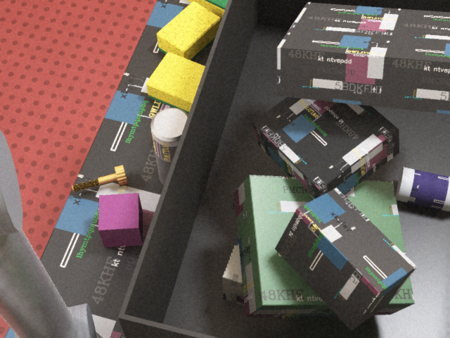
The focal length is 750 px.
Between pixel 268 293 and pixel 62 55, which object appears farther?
pixel 62 55

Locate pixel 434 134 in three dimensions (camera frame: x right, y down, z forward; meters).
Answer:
(0.308, -0.051, 1.110)

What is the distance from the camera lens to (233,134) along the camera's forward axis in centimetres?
111.4

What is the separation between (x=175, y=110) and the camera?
3.205 ft

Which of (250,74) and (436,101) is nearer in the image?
(436,101)

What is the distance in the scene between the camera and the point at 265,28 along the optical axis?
1.219 metres

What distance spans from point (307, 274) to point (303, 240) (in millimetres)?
41

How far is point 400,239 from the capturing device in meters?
0.914

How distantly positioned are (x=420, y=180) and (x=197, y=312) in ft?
1.137

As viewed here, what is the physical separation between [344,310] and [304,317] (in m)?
0.183

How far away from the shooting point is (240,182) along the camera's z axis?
42.21 inches

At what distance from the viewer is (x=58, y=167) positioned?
6.298 feet

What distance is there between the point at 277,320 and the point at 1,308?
1.359 feet

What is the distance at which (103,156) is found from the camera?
1.100 m

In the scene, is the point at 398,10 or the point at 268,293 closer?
the point at 268,293

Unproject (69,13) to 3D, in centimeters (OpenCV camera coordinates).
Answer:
(-45.2, -45.2, 219.0)

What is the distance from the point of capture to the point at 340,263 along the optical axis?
77.3cm
